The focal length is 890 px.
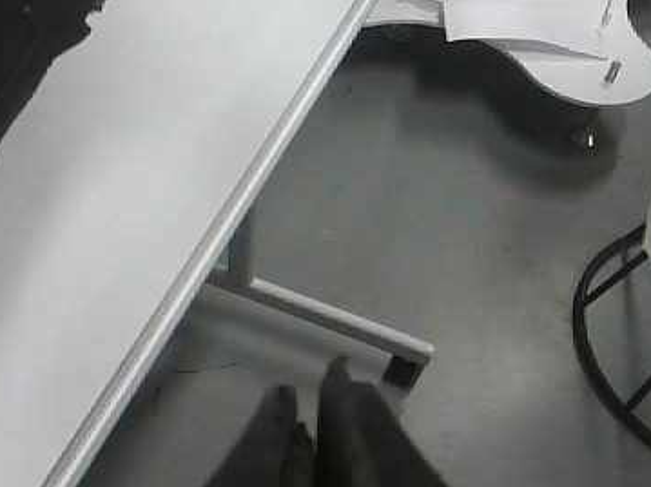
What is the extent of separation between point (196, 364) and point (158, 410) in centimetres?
9.3

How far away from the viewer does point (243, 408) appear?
1303 millimetres

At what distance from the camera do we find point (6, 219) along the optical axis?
408 mm

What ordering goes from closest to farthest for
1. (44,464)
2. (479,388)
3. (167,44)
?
(44,464), (167,44), (479,388)

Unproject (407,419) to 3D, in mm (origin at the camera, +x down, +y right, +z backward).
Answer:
(269, 125, -1361)

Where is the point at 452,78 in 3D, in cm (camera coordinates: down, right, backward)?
(-35.5, 27.3, -191.5)

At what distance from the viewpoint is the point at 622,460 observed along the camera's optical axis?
1360 mm

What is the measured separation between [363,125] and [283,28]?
1.206 meters

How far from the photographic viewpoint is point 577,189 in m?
1.736

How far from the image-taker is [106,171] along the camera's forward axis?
45.9cm

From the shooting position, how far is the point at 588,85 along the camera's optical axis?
1747 mm

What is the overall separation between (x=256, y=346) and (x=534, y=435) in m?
0.449

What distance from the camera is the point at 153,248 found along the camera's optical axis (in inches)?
19.44

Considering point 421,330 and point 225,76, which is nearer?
point 225,76

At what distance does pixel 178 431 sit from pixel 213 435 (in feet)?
0.162

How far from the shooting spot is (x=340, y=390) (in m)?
0.114

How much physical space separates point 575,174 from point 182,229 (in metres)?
1.380

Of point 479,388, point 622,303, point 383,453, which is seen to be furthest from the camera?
point 622,303

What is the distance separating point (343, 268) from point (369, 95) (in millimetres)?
474

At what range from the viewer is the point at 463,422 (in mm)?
1370

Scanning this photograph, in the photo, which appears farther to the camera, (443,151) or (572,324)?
(443,151)

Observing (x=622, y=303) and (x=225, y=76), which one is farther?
(x=622, y=303)

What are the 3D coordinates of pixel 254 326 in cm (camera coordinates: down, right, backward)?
(13.2, -11.2, -140.0)
